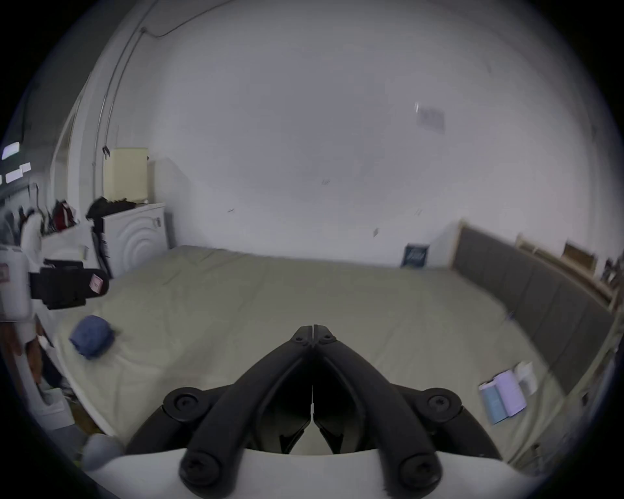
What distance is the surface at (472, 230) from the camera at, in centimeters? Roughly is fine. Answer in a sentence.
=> From the viewpoint of this photo, the surface at (472, 230) is 82 cm away.
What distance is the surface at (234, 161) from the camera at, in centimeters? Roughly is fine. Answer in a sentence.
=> From the viewpoint of this photo, the surface at (234, 161) is 109 cm away.
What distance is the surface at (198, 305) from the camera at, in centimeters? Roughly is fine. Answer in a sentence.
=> From the viewpoint of this photo, the surface at (198, 305) is 59 cm away.
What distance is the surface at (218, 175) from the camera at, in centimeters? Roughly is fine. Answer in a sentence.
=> From the viewpoint of this photo, the surface at (218, 175) is 113 cm away.
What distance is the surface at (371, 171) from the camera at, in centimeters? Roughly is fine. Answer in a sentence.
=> From the viewpoint of this photo, the surface at (371, 171) is 102 cm away.
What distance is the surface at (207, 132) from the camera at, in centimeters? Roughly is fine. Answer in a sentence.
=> From the viewpoint of this photo, the surface at (207, 132) is 104 cm away.
